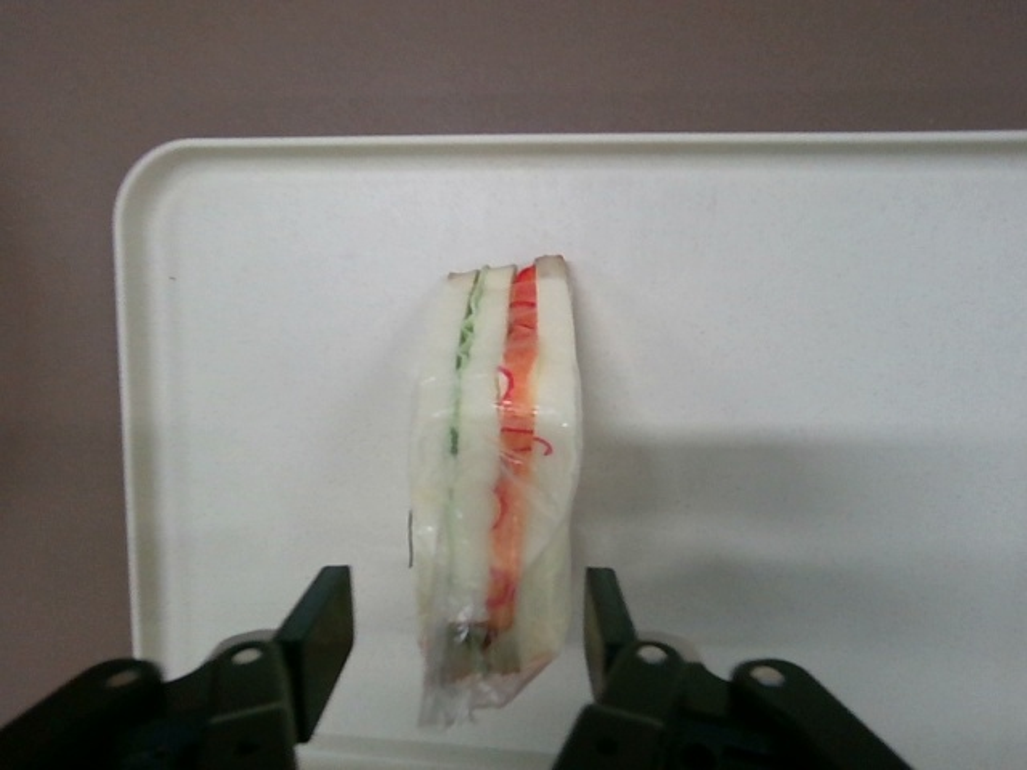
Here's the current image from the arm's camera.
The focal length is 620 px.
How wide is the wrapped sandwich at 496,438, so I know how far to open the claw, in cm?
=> 4.5
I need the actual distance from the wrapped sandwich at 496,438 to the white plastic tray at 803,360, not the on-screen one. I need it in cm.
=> 13.2
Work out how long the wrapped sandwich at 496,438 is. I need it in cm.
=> 14.1
